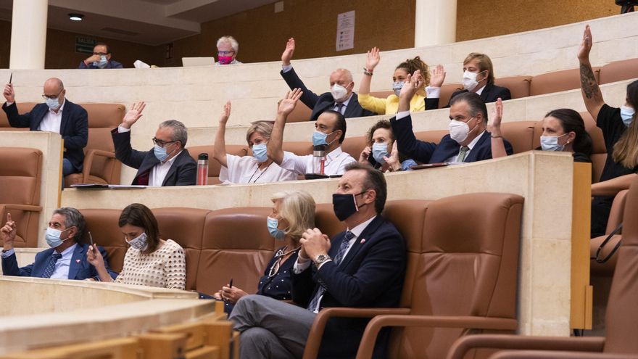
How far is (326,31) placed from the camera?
35.6ft

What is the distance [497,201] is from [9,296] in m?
1.61

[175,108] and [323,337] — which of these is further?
[175,108]

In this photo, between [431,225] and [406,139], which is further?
[406,139]

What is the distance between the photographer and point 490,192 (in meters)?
2.98

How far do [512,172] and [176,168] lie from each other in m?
2.65

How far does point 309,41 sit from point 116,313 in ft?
32.3

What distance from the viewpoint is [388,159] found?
172 inches

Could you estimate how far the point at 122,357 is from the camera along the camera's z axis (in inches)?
48.6

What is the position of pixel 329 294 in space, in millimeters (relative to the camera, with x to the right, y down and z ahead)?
(40, 436, 3326)

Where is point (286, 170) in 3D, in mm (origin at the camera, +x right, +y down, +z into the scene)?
(-183, -52, 4875)

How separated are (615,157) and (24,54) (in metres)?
6.40

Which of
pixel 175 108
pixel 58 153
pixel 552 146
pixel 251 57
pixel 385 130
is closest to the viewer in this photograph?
pixel 552 146

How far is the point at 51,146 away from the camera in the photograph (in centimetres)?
557

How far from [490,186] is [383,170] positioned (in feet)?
4.84

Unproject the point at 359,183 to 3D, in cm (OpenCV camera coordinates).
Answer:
(16, 2, 339)

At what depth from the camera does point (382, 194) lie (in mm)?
3400

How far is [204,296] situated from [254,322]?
748 mm

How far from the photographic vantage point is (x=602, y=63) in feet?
18.6

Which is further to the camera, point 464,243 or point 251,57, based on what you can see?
point 251,57

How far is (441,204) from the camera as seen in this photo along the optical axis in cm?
309

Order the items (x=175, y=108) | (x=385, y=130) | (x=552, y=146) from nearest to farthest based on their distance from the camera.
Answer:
(x=552, y=146) → (x=385, y=130) → (x=175, y=108)

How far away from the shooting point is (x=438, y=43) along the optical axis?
6.91 metres
